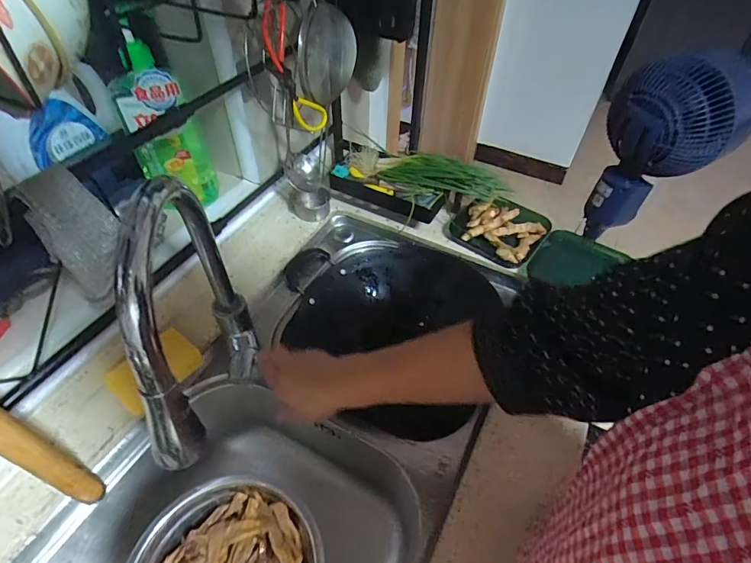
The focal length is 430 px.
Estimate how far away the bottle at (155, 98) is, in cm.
59.4
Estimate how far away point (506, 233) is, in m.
0.76
